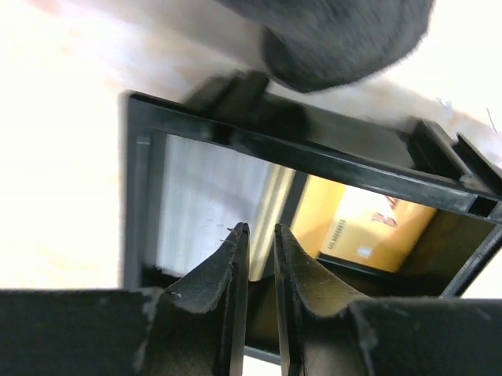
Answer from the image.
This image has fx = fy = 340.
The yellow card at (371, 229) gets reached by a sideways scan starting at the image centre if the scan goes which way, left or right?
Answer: right
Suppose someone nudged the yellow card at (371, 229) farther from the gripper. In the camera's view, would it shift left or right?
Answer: right
